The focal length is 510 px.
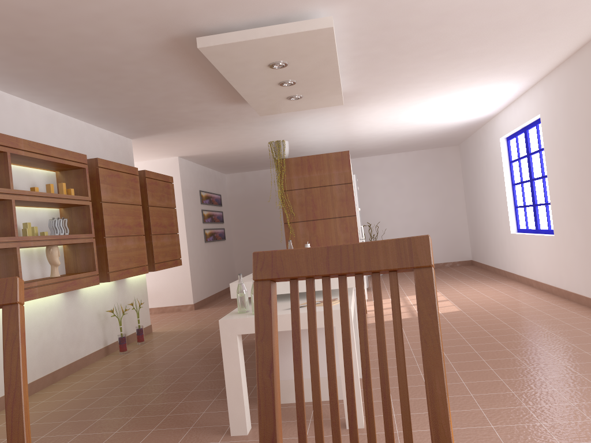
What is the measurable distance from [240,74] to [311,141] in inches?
167

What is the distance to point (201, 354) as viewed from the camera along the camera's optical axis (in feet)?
16.3

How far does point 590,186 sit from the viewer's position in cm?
489

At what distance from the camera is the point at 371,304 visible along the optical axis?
22.5 feet

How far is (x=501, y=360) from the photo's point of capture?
369 centimetres

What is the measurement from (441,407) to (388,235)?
1015cm

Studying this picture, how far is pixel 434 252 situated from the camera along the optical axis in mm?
10711

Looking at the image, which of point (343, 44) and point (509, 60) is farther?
point (509, 60)

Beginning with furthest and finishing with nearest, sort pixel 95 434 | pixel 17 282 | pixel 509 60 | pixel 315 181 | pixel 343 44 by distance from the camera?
pixel 315 181, pixel 509 60, pixel 343 44, pixel 95 434, pixel 17 282

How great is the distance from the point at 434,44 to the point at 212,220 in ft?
21.1

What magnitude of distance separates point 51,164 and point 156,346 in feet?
7.55

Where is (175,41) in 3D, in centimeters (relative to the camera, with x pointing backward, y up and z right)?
(-357, 126, -84)

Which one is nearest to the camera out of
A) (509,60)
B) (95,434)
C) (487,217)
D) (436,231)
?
(95,434)

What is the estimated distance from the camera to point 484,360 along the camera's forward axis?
3738mm

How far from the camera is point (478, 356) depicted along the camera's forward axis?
386cm

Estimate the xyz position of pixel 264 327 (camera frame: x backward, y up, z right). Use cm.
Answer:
(-94, -20, -6)

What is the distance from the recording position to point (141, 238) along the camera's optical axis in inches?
224

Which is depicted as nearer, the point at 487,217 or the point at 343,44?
the point at 343,44

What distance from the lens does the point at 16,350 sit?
1.02m

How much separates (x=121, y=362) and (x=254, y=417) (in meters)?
2.41

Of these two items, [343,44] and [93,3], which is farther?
[343,44]

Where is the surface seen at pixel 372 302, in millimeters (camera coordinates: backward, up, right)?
(-7037, -1115, 1059)

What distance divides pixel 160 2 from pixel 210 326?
4.39 metres
